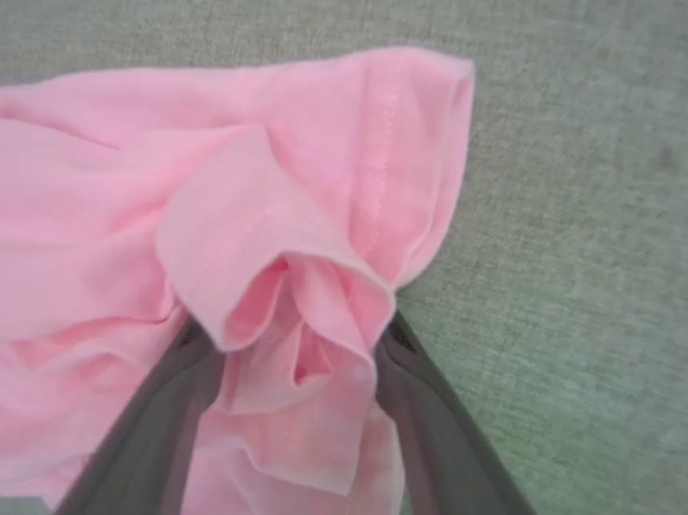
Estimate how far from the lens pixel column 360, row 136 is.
Pixel column 360, row 136 sits about 0.088 meters away.
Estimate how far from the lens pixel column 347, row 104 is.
Pixel column 347, row 104 sits about 0.088 meters away.
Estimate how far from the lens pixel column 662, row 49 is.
Pixel column 662, row 49 sits about 0.083 meters away.
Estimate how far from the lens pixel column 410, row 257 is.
Pixel column 410, row 257 sits about 0.090 meters away.
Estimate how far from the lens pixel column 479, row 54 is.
Pixel column 479, row 54 sits about 0.088 meters away.
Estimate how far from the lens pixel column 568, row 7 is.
Pixel column 568, row 7 sits about 0.085 meters away.
